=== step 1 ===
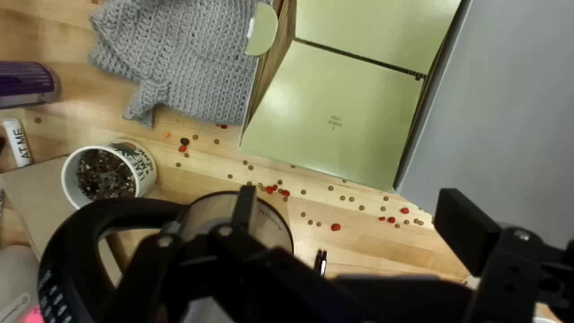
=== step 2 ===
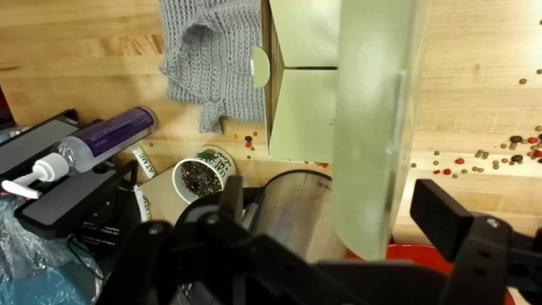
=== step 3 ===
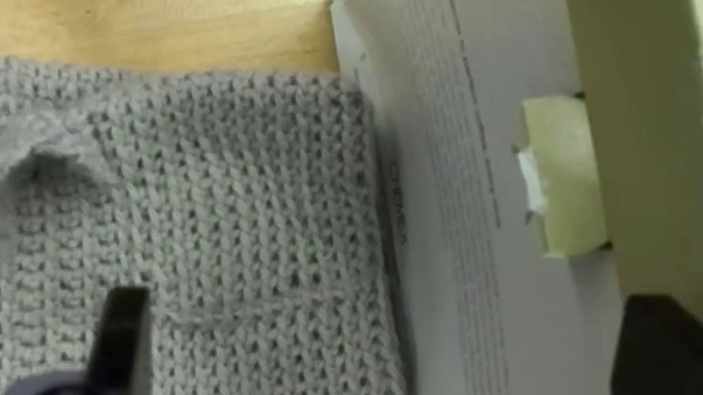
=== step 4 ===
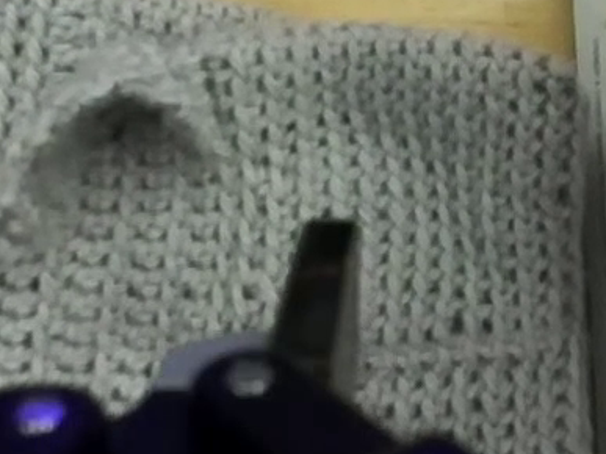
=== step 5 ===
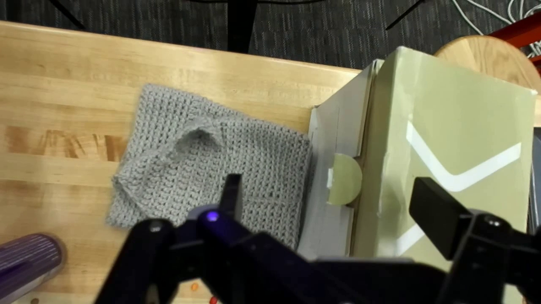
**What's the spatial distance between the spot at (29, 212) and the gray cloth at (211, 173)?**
approximately 18.6 cm

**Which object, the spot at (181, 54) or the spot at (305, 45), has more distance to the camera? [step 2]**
the spot at (181, 54)

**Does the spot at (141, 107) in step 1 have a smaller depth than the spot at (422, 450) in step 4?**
nope

